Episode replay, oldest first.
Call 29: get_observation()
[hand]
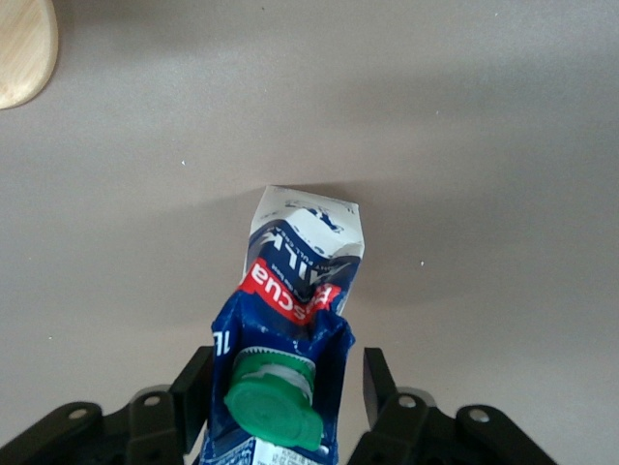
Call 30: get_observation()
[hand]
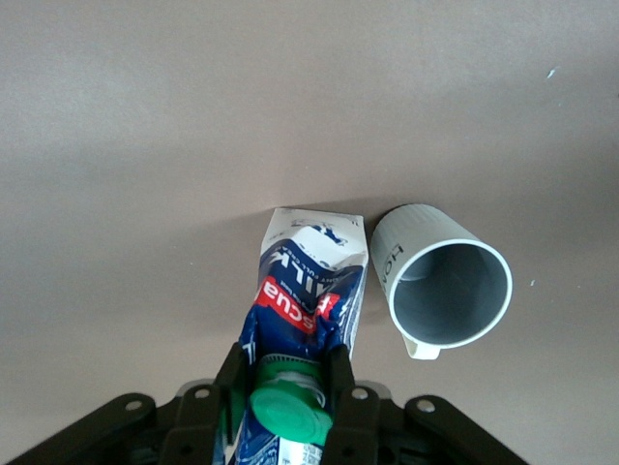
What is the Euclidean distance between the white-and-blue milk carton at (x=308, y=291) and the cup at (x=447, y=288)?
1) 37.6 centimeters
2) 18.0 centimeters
2

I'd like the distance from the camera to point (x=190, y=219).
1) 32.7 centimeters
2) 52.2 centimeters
1

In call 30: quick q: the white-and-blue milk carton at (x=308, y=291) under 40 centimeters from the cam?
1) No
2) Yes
2

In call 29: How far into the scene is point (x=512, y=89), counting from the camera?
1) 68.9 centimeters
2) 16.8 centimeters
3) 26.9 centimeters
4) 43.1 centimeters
3

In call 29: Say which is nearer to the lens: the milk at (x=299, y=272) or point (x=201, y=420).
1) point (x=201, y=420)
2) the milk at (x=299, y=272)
1

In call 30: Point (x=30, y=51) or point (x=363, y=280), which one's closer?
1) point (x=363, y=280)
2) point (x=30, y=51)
1

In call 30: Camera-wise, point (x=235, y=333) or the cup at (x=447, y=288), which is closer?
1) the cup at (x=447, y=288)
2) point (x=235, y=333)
1

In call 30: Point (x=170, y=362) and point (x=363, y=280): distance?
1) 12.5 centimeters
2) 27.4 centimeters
2

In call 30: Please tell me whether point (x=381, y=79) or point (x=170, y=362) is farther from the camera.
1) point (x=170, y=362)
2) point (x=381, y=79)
1

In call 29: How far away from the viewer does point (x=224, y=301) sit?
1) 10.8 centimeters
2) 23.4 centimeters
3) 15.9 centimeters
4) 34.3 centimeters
4

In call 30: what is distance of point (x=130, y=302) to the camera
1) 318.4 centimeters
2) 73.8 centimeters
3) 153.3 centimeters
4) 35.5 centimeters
4

